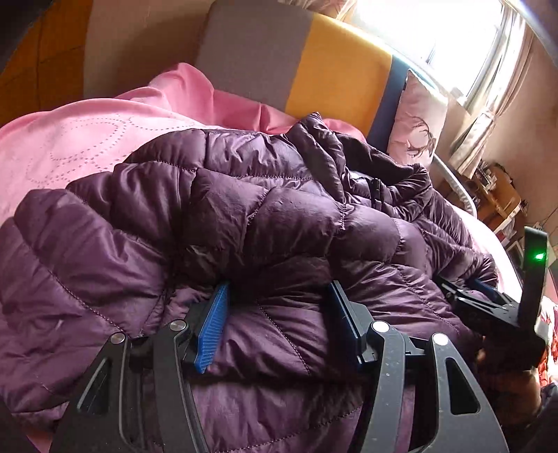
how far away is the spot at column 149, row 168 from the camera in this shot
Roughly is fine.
12 cm
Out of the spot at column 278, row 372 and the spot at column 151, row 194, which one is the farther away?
The spot at column 151, row 194
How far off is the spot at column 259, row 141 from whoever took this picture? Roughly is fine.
17 cm
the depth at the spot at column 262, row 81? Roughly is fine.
65 cm
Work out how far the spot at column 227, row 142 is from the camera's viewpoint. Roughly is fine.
15 cm
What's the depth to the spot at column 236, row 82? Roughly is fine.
64 cm
